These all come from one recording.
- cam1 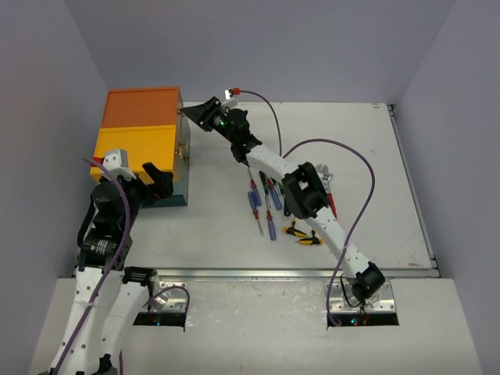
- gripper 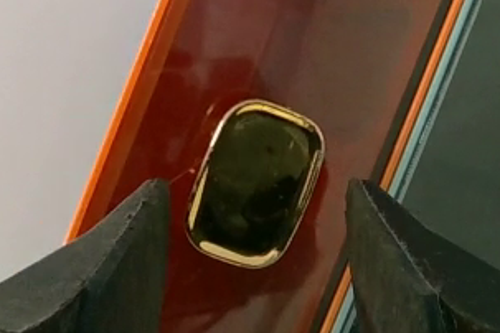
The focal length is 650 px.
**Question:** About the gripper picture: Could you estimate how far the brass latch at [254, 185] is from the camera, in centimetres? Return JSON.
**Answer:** {"result_cm": 15}

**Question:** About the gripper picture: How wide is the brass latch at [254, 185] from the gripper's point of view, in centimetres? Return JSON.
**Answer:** {"result_cm": 3}

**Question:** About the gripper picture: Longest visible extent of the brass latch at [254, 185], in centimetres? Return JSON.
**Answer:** {"result_cm": 4}

